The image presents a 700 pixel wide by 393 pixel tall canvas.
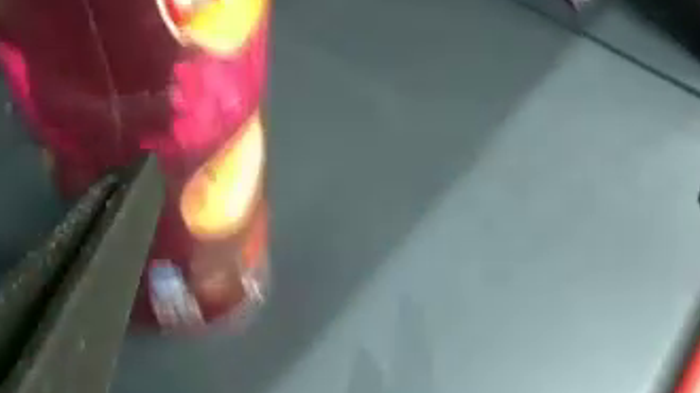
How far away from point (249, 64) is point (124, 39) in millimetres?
35

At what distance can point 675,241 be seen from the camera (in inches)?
12.28

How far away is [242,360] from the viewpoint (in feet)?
0.834

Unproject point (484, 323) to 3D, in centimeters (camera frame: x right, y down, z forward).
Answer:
(5.4, 5.1, 27.4)

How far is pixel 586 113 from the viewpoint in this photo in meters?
0.354

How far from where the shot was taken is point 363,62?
0.352 m

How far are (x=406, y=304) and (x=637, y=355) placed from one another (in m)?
0.096

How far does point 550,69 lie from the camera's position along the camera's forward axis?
372mm

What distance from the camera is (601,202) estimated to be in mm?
320

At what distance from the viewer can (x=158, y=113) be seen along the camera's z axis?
170 mm

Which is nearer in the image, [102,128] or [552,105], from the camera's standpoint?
[102,128]

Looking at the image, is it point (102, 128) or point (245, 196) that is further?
point (245, 196)

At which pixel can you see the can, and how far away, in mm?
[124,60], 156 mm

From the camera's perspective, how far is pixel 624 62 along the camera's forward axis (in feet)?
1.257

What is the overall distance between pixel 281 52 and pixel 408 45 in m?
0.067

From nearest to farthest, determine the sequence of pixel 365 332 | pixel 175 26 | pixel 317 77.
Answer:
pixel 175 26 < pixel 365 332 < pixel 317 77

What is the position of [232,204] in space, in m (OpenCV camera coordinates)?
(-0.035, 0.003, 0.212)

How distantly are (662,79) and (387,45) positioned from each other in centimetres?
15.5
